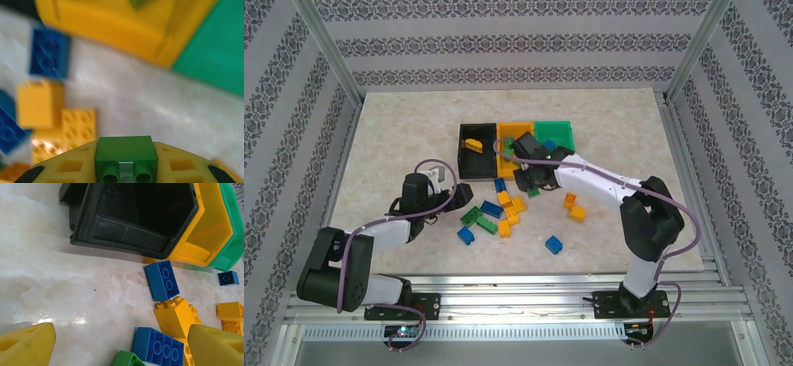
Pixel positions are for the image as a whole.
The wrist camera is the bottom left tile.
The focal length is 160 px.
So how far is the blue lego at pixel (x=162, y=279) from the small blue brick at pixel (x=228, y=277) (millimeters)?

Roughly 275 mm in a straight line.

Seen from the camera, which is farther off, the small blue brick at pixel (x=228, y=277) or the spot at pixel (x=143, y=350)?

That's the small blue brick at pixel (x=228, y=277).

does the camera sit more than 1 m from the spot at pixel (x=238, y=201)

No

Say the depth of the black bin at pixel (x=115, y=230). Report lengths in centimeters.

Roughly 13.1 cm from the viewpoint.

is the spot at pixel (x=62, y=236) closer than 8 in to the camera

Yes

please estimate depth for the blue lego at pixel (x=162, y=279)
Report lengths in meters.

Somewhere near 0.187 m.

